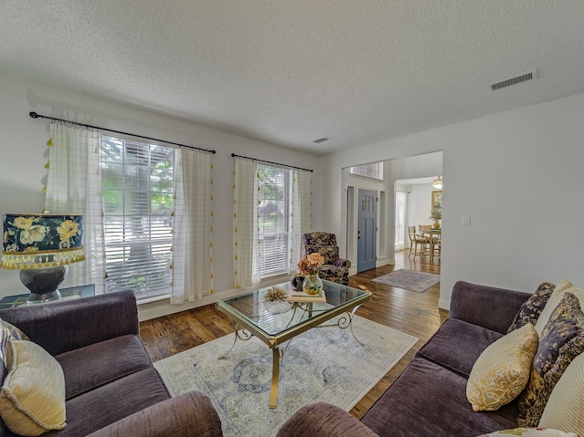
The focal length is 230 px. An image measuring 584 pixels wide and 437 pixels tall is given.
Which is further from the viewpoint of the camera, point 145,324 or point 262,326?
point 145,324

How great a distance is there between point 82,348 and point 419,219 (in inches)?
371

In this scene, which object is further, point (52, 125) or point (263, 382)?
point (52, 125)

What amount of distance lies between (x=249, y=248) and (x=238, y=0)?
116 inches

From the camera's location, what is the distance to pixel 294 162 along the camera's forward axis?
443cm

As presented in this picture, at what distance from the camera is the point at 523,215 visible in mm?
2655

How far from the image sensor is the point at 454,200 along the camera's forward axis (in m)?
3.14

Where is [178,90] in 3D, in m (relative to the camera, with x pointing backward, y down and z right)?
(-2.31, -1.29, -1.14)

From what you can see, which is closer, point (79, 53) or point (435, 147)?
point (79, 53)

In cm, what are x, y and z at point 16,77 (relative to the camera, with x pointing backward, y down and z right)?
(-210, -130, -252)

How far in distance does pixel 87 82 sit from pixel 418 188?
9.25m

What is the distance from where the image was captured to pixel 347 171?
15.6 feet

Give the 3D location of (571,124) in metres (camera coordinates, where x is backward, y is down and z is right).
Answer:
(-2.38, -0.97, 2.90)

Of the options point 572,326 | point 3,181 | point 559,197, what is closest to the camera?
point 572,326

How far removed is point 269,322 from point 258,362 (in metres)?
0.50

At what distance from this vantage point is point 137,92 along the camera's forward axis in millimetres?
2354

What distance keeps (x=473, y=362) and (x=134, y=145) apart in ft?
12.0

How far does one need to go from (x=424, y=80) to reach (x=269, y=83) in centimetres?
145

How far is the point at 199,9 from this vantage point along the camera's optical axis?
55.3 inches

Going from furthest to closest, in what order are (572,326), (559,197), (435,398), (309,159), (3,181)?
(309,159) → (559,197) → (3,181) → (435,398) → (572,326)

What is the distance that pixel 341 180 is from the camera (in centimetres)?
460

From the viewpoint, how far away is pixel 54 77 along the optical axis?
2098 mm

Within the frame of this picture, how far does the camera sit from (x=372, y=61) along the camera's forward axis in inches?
73.4
